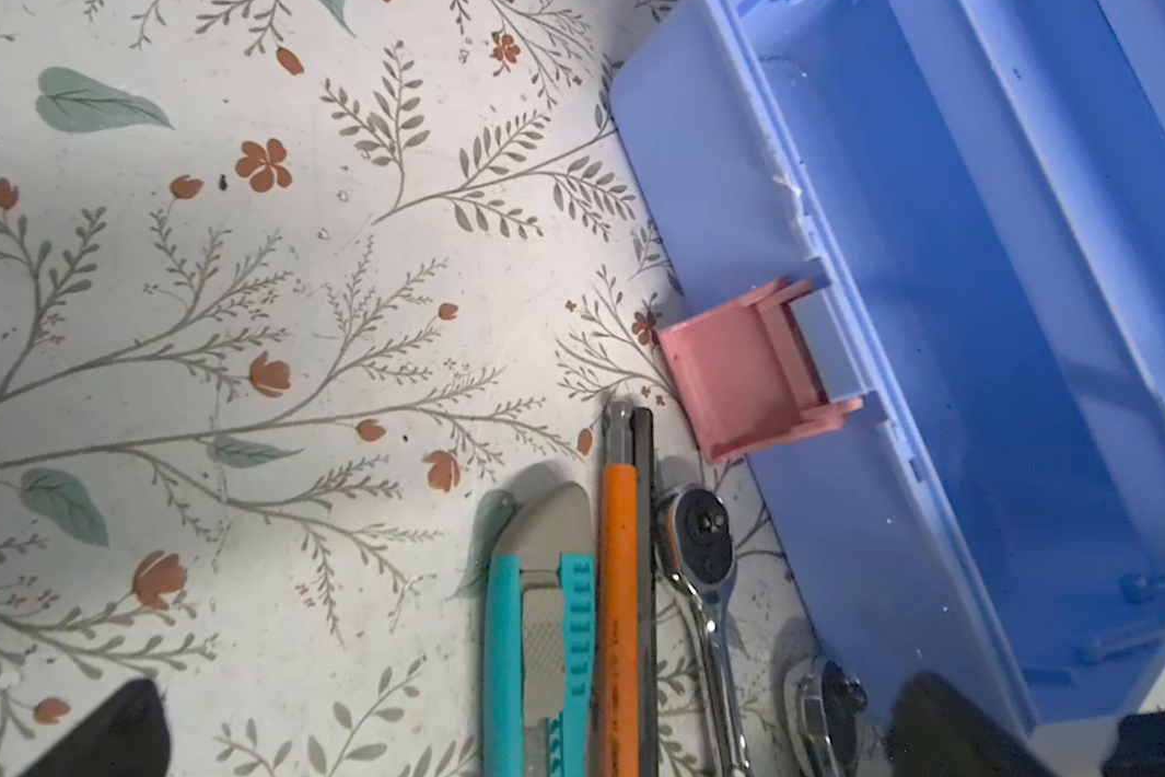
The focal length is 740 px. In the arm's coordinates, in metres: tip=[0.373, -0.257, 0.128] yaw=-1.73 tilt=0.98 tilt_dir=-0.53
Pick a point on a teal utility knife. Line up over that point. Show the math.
Teal utility knife: pixel (539, 586)
Where the gripper would land: (307, 692)
Gap right in the picture ≈ 0.058 m
Gap up in the picture ≈ 0.023 m
Picture right, in the arm's axes = (cos(yaw), sin(yaw)) = (cos(-1.73), sin(-1.73)) = (-0.159, -0.987)
Picture up, in the arm's axes = (-sin(yaw), cos(yaw)) = (0.987, -0.159)
Move = gap right × picture right + gap up × picture up = 0.058 × (-0.159, -0.987) + 0.023 × (0.987, -0.159) = (0.013, -0.061) m
Goal = tip + move = (0.373, -0.257) + (0.013, -0.061) = (0.386, -0.318) m
Distance to move = √(0.013² + (-0.061)²) = 0.062 m
Lined up to begin with (within 0.02 m)? 0.062 ≥ 0.02, so no
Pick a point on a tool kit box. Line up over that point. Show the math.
Tool kit box: pixel (1057, 344)
Where the gripper would land: (307, 692)
Gap right in the picture ≈ 0.233 m
Gap up in the picture ≈ 0.099 m
Picture right, in the arm's axes = (cos(yaw), sin(yaw)) = (cos(-1.73), sin(-1.73)) = (-0.159, -0.987)
Picture up, in the arm's axes = (-sin(yaw), cos(yaw)) = (0.987, -0.159)
Move = gap right × picture right + gap up × picture up = 0.233 × (-0.159, -0.987) + 0.099 × (0.987, -0.159) = (0.061, -0.246) m
Goal = tip + move = (0.373, -0.257) + (0.061, -0.246) = (0.434, -0.503) m
Distance to move = √(0.061² + (-0.246)²) = 0.253 m
Lined up to begin with (within 0.02 m)? 0.253 ≥ 0.02, so no
